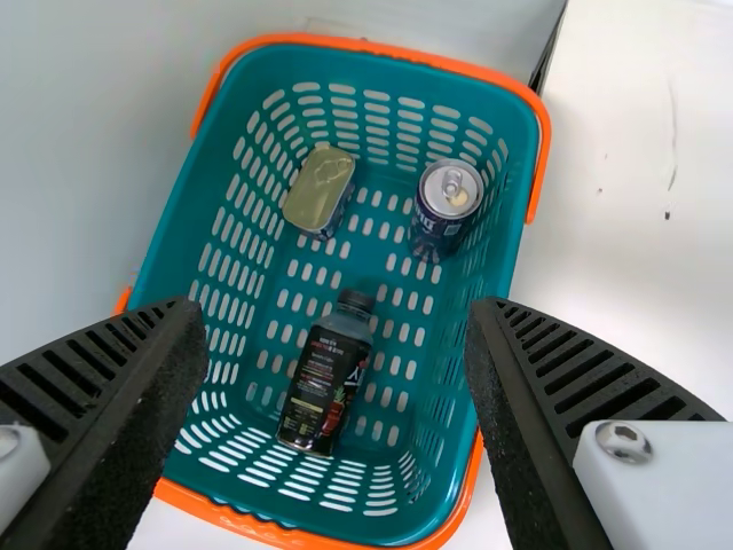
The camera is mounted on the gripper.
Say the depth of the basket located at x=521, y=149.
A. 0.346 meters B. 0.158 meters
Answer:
A. 0.346 meters
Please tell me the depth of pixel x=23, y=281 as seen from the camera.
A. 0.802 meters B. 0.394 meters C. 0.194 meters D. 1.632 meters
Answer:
B. 0.394 meters
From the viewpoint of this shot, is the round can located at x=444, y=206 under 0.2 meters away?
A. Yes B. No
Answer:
B. No
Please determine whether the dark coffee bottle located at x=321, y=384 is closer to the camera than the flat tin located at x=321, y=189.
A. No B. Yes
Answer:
B. Yes
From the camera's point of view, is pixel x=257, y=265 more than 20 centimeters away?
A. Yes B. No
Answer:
A. Yes
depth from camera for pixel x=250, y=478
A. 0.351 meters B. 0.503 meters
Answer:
A. 0.351 meters
